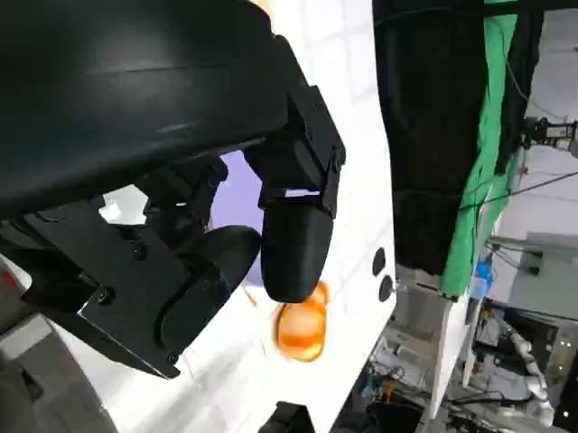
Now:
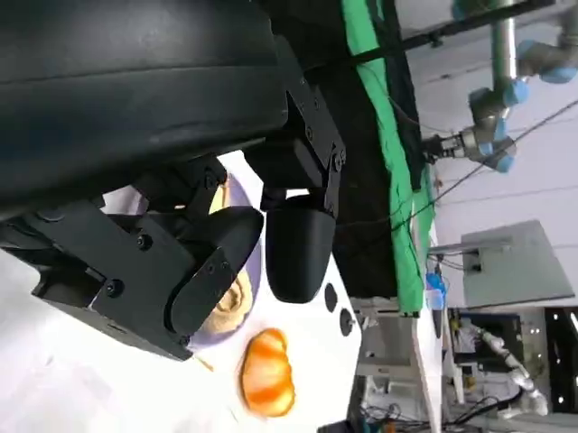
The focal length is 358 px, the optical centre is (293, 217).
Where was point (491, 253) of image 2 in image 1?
[556, 261]
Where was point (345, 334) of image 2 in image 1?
[381, 299]
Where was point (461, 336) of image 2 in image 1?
[487, 326]
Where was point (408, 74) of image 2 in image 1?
[538, 40]
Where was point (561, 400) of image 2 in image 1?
[566, 414]
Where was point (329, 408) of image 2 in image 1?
[347, 363]
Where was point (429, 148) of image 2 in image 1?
[530, 131]
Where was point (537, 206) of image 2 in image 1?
out of view
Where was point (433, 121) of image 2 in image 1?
[545, 101]
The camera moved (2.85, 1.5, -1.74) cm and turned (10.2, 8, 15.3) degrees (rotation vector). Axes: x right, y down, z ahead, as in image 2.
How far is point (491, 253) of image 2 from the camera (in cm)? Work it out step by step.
In image 1: (556, 261)
Lens distortion: small
Corrected for the turn = (556, 261) rotated by (-10.2, -8, -15.3) degrees = (500, 259)
Shift in x = 500 - 491 = 9 px, too small to triangulate
Depth ≈ 134.4 cm
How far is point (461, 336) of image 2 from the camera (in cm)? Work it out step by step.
In image 1: (487, 326)
Lens distortion: small
Corrected for the turn = (487, 326) rotated by (-10.2, -8, -15.3) degrees = (465, 339)
Shift in x = 465 - 461 = 4 px, too small to triangulate
Depth ≈ 234.3 cm
